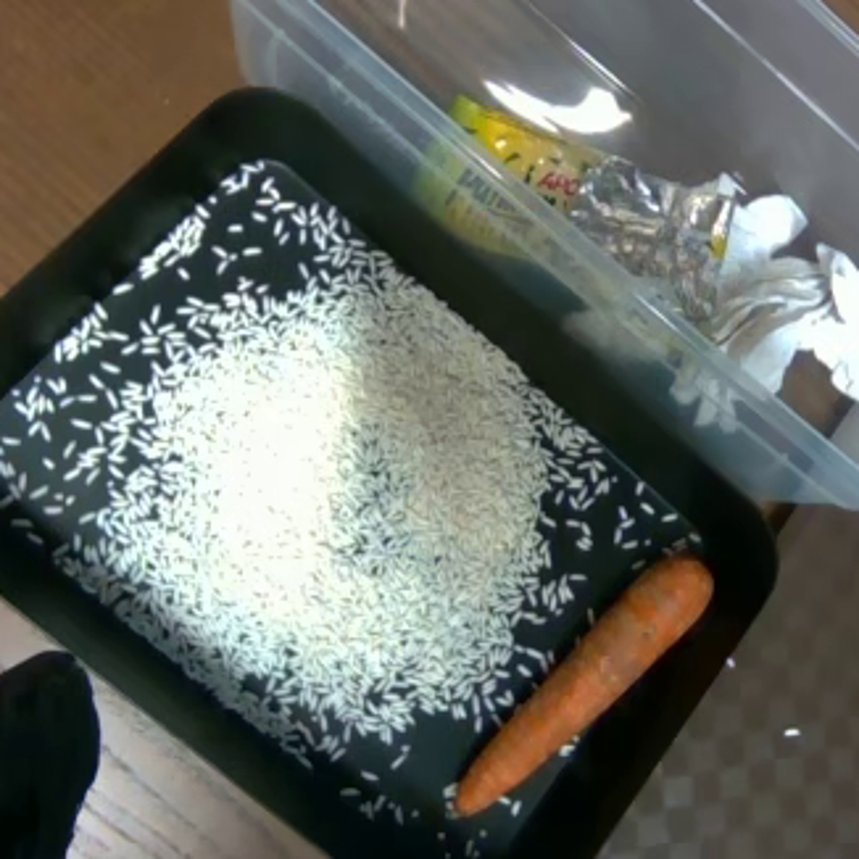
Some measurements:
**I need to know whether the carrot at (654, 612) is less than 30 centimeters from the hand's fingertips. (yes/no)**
yes

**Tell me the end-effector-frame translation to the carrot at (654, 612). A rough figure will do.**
right 6 centimeters, down 14 centimeters and forward 18 centimeters

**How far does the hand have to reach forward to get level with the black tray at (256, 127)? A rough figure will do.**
roughly 26 centimeters

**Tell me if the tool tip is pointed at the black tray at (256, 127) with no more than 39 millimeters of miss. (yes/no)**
no

